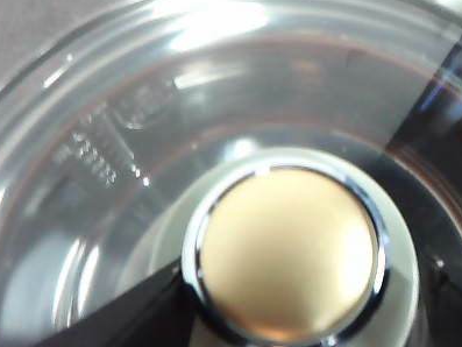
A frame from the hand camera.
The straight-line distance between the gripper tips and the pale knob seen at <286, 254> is 0.8 inches.
